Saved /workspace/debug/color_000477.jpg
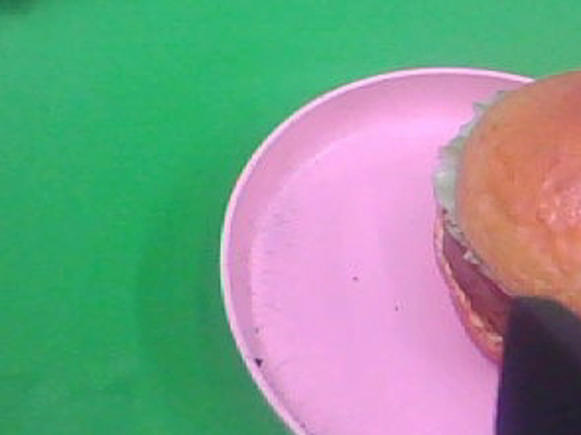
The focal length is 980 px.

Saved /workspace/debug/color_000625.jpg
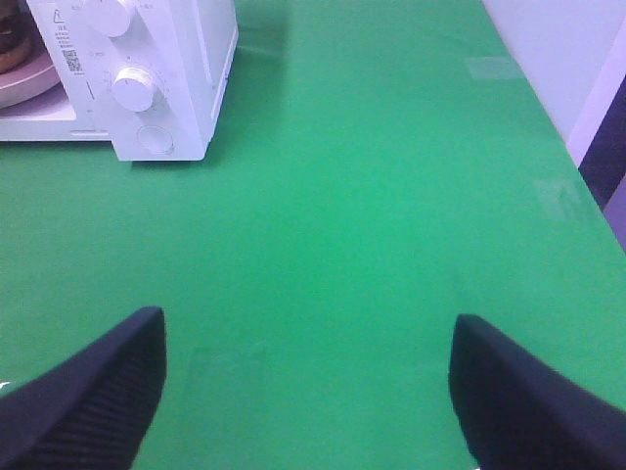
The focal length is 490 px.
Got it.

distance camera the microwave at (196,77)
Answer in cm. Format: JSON {"answer_cm": 48.3}
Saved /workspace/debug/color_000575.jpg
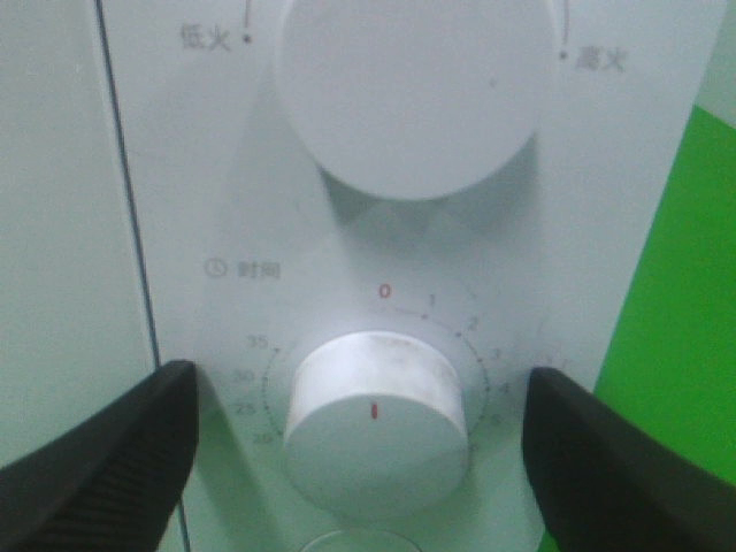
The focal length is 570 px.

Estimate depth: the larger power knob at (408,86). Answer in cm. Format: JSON {"answer_cm": 7.6}
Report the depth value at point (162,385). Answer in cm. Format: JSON {"answer_cm": 10.0}
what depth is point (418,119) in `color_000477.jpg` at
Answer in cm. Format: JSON {"answer_cm": 45.3}
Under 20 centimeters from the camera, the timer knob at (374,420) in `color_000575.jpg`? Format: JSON {"answer": true}
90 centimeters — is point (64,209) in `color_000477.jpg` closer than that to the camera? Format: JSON {"answer": true}
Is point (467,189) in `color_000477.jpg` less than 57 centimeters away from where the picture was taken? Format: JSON {"answer": true}
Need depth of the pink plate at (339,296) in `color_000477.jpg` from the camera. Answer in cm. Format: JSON {"answer_cm": 40.4}
